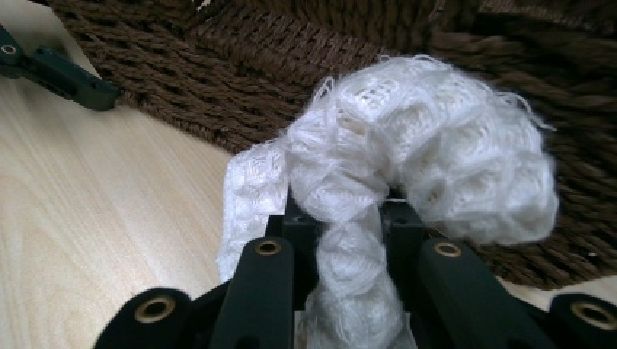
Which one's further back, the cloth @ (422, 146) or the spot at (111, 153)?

The spot at (111, 153)

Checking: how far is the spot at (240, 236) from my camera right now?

~4.3 inches

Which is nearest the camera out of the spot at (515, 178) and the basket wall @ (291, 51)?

The spot at (515, 178)

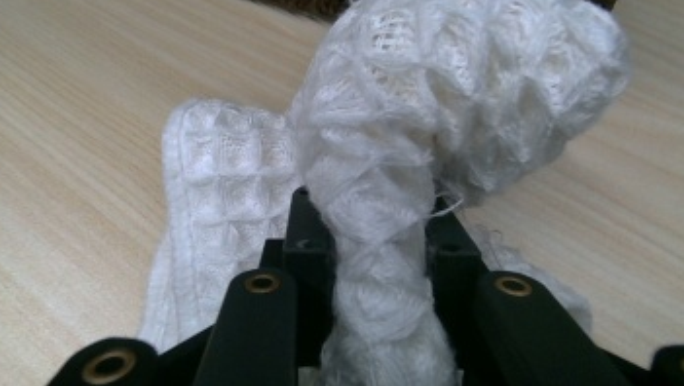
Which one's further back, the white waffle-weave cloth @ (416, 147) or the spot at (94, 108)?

The spot at (94, 108)

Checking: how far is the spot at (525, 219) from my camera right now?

~5.1 inches

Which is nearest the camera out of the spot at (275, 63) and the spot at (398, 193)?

The spot at (398, 193)

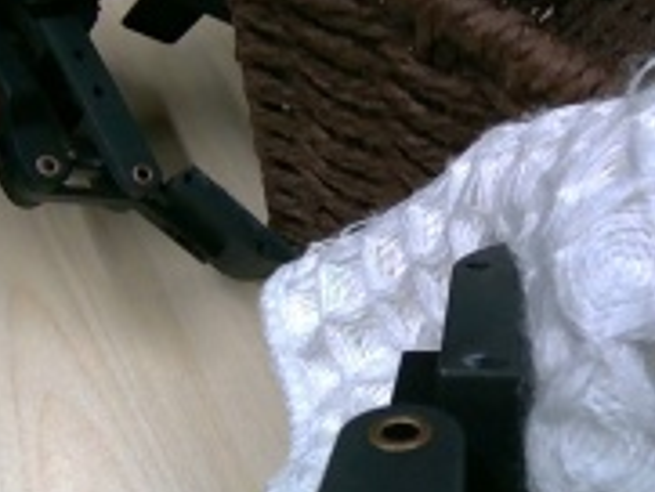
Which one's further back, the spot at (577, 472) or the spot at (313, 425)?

The spot at (313, 425)

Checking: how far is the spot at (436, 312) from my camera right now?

~4.2 inches

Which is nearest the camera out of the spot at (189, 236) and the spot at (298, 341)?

The spot at (298, 341)

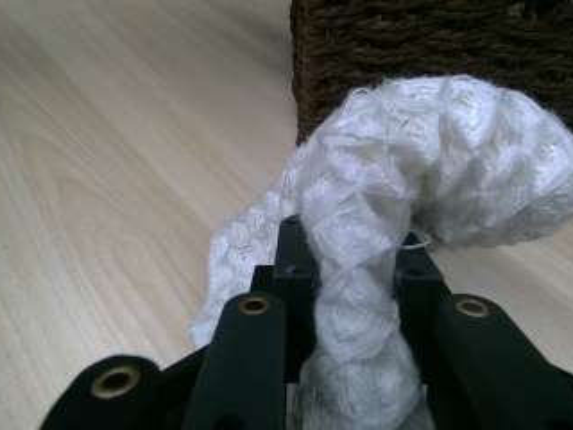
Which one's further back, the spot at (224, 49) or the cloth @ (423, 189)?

The spot at (224, 49)

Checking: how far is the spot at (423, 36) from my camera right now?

~6.2 inches

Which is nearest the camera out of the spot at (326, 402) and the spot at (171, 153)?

The spot at (326, 402)

